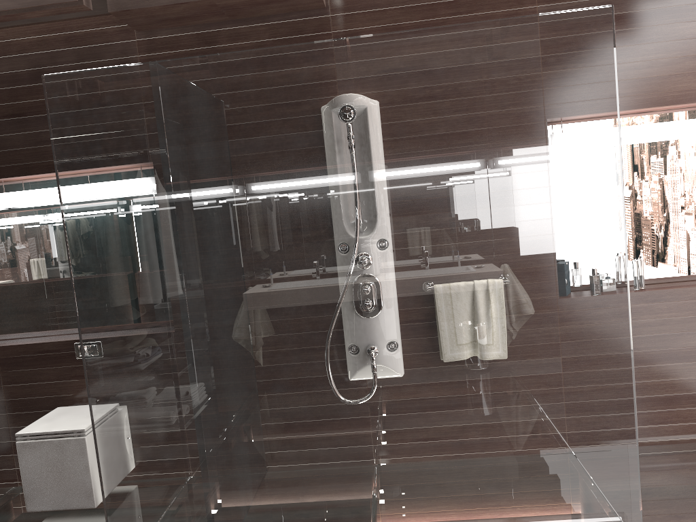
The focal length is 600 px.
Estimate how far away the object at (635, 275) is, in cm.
314.9
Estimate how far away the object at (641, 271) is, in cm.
316.6
